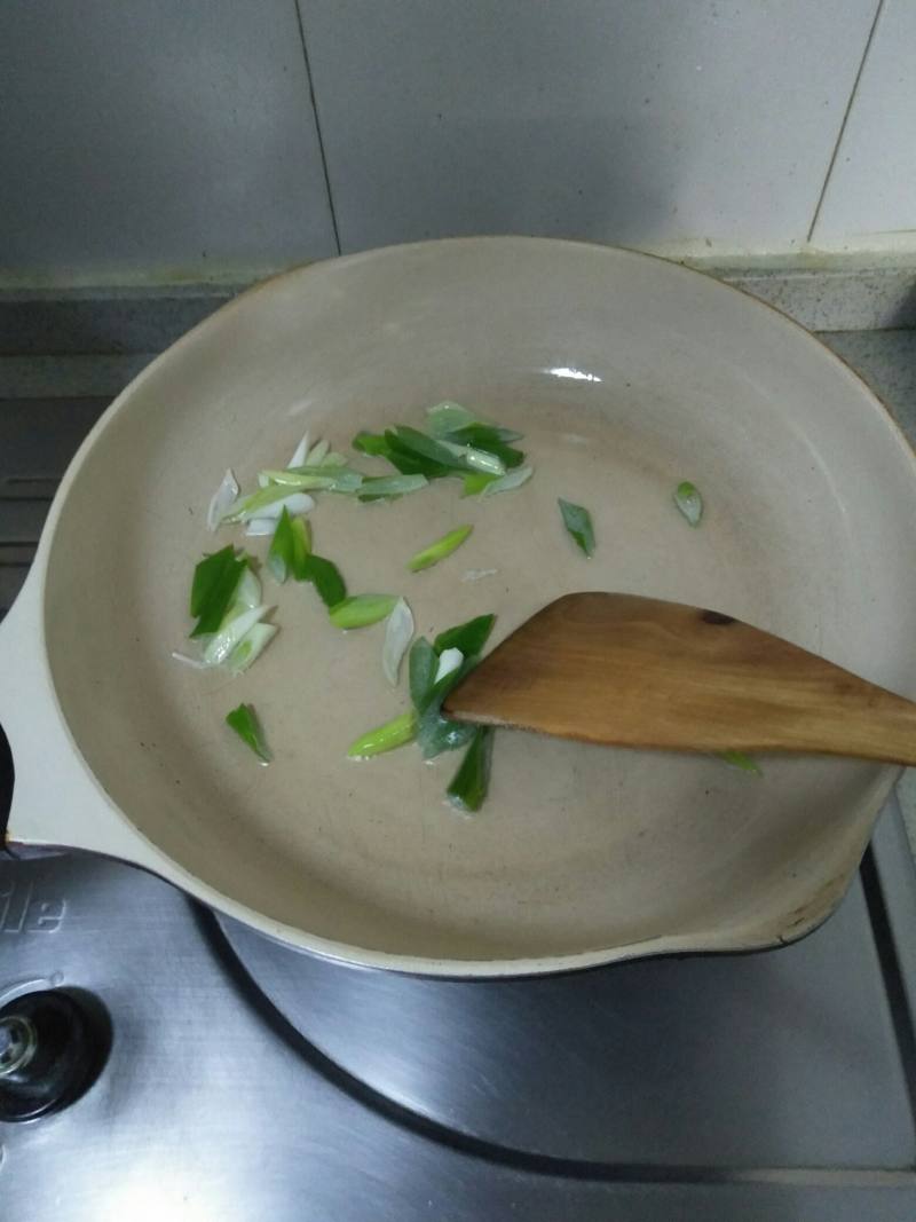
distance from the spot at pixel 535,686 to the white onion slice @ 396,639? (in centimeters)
5.5 cm.
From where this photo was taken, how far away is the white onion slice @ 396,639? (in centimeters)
43.3 cm.
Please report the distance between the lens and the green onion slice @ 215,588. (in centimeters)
43.6 cm.
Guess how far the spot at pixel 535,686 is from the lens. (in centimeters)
40.0 cm.
